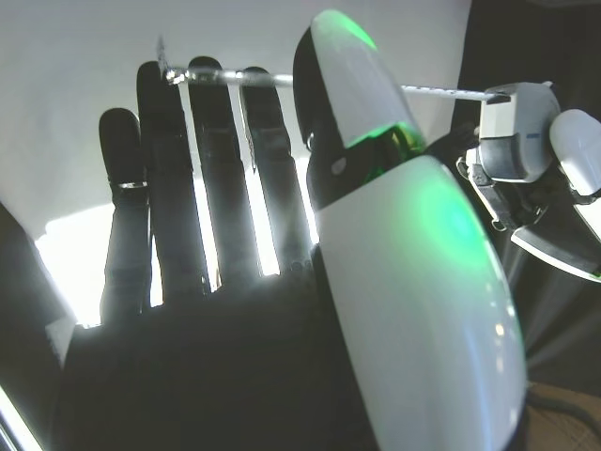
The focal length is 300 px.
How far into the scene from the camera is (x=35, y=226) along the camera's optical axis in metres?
0.26

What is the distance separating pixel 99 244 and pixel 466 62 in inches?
19.79

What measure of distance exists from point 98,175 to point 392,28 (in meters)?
0.33

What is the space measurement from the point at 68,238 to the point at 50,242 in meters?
0.02

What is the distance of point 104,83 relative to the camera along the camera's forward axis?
0.23m

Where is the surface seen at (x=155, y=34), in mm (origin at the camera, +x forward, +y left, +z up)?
(233, 120, 168)

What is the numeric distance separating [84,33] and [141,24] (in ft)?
0.14

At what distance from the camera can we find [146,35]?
231 millimetres

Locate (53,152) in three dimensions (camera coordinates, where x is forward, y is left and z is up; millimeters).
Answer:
(239, 207, 74)

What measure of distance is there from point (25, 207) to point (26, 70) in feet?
0.37

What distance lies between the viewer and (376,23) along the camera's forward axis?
301 mm

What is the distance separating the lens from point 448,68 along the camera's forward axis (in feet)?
1.26

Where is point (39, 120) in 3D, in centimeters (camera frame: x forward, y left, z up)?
(22.5, 20.9, 9.6)

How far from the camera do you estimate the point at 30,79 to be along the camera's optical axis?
0.690ft

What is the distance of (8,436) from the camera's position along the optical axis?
11.51 inches

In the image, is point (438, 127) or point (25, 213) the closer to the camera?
point (25, 213)

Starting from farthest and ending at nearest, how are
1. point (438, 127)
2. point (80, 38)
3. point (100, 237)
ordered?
point (438, 127) > point (100, 237) > point (80, 38)

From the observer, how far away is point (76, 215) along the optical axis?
272mm

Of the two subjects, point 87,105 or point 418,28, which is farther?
point 418,28

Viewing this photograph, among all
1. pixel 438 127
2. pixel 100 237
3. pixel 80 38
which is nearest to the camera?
pixel 80 38

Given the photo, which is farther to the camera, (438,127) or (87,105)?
(438,127)

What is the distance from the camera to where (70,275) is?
31.2 centimetres

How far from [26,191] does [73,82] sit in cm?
10.2
